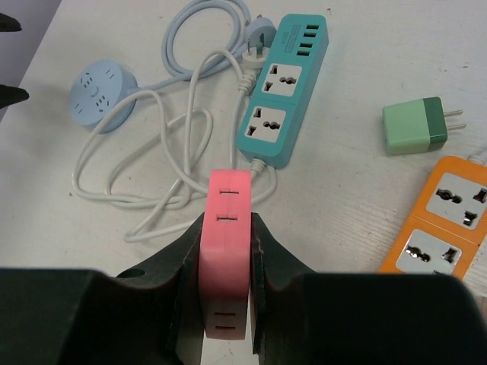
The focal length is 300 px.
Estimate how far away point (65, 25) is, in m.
0.526
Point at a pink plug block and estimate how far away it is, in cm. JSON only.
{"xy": [226, 252], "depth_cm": 9.8}
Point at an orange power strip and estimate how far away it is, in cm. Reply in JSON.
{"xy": [449, 220], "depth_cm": 21.9}
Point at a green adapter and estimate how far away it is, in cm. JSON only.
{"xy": [415, 125], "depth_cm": 24.8}
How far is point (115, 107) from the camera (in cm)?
38.4
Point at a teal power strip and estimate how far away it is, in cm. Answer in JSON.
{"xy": [283, 92], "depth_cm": 29.1}
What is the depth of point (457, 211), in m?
0.218
